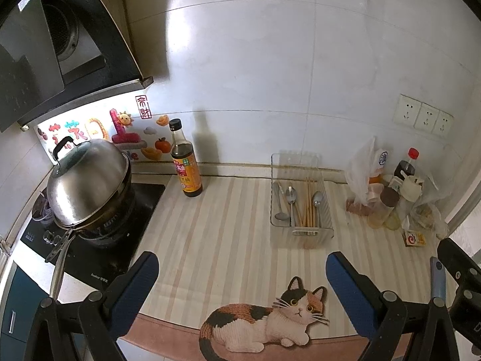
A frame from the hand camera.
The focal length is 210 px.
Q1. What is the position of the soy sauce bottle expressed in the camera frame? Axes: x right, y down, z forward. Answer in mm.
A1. [-145, -67, 525]

